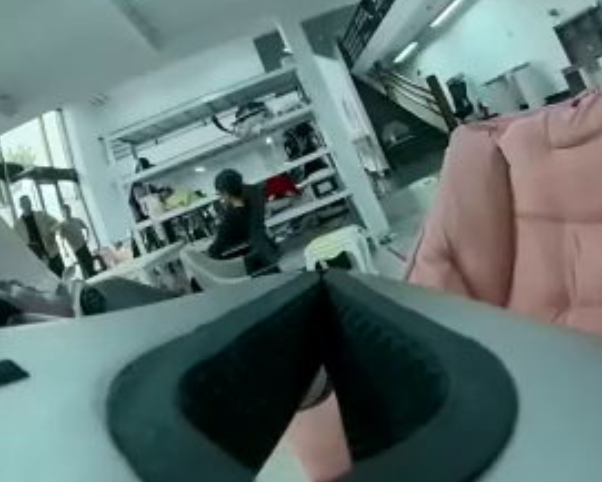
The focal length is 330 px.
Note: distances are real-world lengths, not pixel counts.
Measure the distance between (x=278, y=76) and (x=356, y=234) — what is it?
172.6 cm

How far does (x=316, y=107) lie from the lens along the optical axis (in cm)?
320.7

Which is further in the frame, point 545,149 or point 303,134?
point 303,134

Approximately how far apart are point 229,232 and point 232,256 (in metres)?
0.15

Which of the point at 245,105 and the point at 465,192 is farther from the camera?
the point at 245,105

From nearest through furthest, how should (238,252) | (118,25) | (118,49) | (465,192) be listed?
(465,192) < (238,252) < (118,25) < (118,49)

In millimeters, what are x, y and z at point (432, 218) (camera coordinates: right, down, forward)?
(270, -35, 676)

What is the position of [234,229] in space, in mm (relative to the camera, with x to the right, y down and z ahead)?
(-428, -62, 2205)

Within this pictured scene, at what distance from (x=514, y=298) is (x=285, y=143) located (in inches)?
118.36

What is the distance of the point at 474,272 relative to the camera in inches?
24.20

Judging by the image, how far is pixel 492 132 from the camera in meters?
0.64

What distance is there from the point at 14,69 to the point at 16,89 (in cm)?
45.2

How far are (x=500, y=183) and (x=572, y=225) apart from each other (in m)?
0.16

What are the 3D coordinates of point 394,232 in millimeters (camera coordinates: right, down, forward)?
(950, -63, 3442)

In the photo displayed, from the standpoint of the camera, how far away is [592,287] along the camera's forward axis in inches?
18.19

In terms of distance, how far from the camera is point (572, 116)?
44.2 cm

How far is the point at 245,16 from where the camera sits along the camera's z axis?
3082mm

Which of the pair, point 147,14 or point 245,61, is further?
point 245,61

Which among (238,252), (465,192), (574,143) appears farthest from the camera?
(238,252)

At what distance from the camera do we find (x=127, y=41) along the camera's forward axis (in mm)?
2847

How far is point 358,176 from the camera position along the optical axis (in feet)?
10.96

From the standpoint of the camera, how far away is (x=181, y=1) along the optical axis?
2.58 metres

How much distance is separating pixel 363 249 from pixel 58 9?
307.2 centimetres
